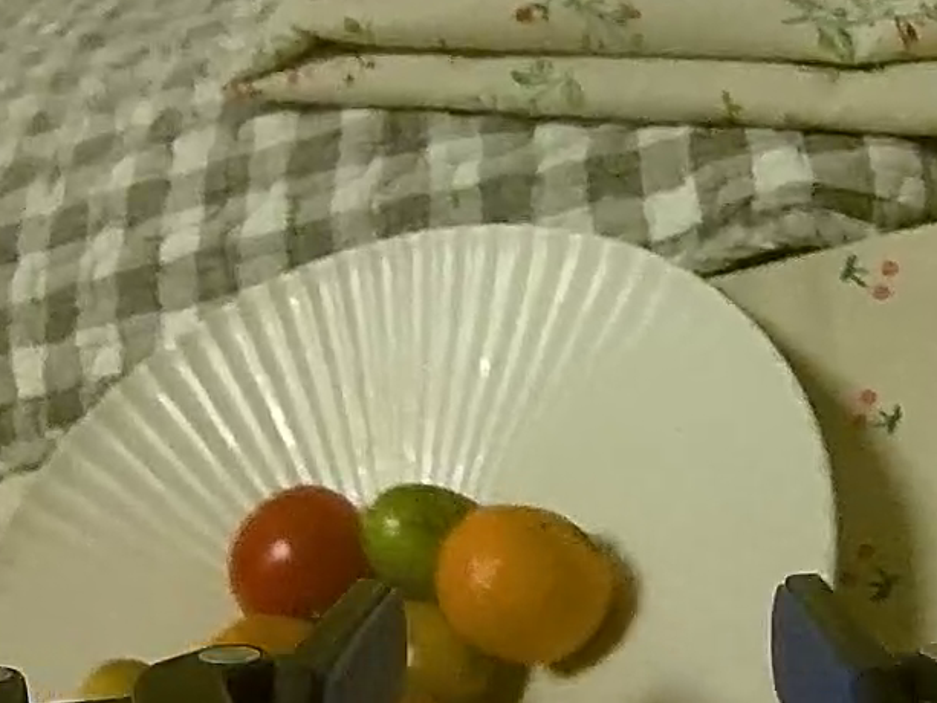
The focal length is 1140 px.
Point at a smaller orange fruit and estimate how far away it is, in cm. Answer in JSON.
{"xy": [525, 586], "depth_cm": 21.3}
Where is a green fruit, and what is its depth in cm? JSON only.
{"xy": [405, 524], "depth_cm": 23.9}
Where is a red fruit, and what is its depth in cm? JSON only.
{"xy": [295, 552], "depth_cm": 24.4}
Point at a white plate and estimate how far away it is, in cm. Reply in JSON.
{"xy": [567, 372], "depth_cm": 26.6}
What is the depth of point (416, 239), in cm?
29.7
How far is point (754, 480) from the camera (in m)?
0.219
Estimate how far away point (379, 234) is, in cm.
31.2
